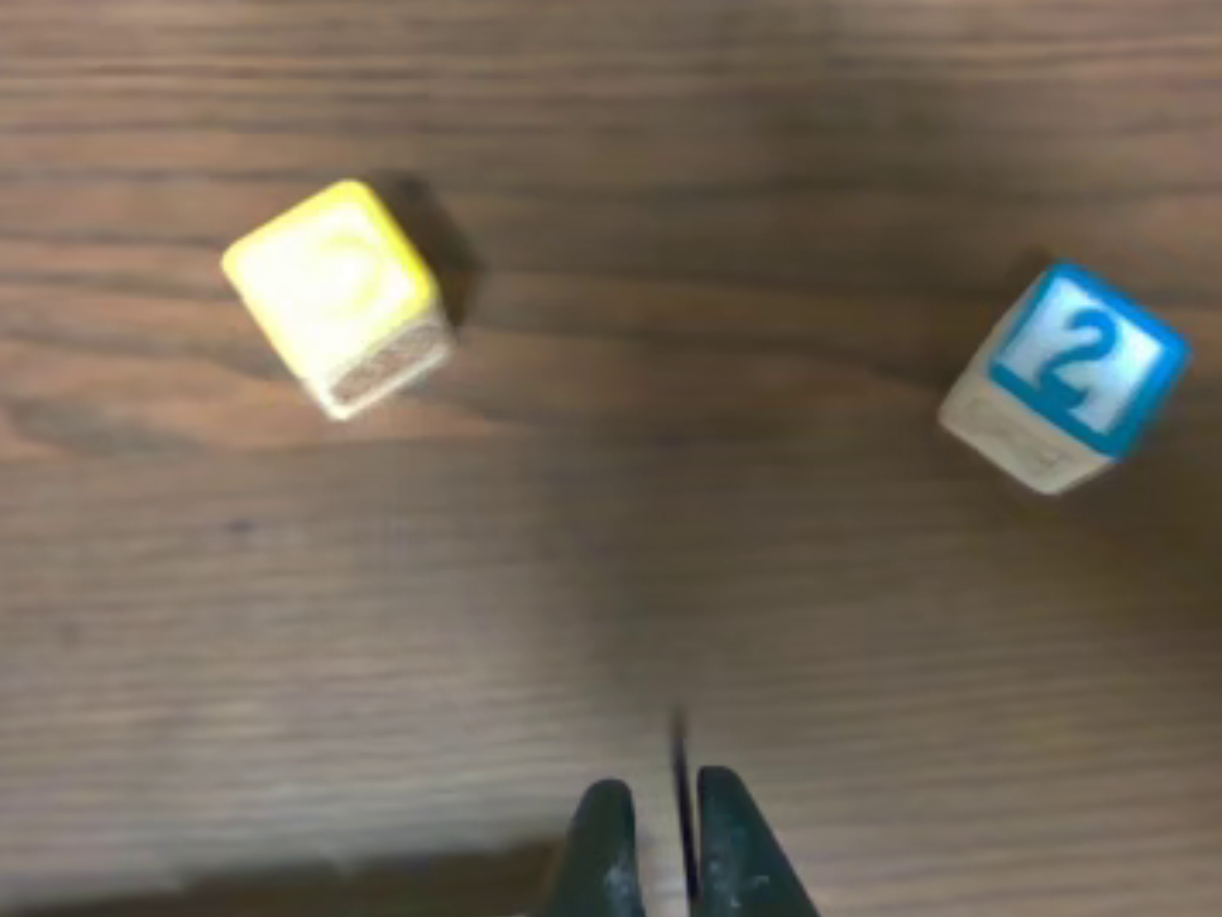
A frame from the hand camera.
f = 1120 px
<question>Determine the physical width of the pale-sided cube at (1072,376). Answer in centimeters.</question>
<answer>3.2 centimeters</answer>
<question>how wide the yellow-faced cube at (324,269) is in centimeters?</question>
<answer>3.2 centimeters</answer>
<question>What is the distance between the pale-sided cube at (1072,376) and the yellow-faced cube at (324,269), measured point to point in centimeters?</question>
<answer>14.0 centimeters</answer>
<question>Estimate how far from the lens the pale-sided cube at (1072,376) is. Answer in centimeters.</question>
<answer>20.7 centimeters</answer>
